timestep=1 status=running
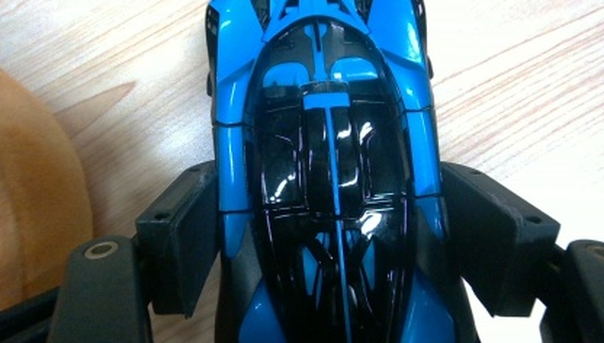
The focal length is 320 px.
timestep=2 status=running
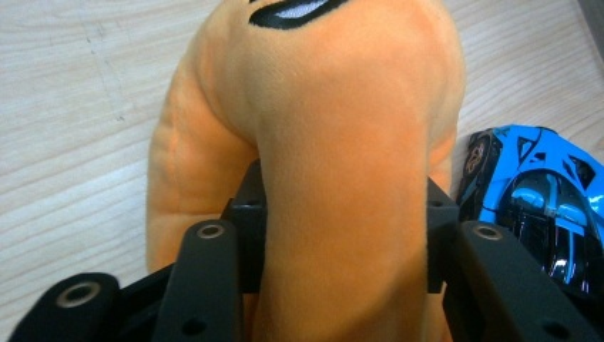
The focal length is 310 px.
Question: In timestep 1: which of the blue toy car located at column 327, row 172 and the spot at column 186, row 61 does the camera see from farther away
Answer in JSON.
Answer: {"answer": "spot at column 186, row 61"}

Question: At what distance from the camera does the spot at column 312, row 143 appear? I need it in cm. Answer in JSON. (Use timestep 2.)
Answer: {"answer_cm": 6.6}

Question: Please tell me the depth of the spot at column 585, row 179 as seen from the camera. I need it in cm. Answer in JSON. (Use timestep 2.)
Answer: {"answer_cm": 14.8}

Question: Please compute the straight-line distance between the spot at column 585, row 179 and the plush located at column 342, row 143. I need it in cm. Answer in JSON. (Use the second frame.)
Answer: {"answer_cm": 15.3}

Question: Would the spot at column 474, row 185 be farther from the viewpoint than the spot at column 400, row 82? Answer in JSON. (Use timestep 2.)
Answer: {"answer": true}

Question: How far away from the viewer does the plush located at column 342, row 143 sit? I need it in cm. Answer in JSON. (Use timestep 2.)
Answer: {"answer_cm": 6.5}

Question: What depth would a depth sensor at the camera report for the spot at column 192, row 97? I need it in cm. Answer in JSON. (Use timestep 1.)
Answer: {"answer_cm": 11.7}

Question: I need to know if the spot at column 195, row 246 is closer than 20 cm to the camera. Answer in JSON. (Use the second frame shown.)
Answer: {"answer": true}

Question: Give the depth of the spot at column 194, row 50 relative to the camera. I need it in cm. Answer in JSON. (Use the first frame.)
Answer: {"answer_cm": 12.0}

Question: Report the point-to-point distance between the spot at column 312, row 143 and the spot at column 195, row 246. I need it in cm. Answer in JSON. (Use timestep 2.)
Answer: {"answer_cm": 3.4}

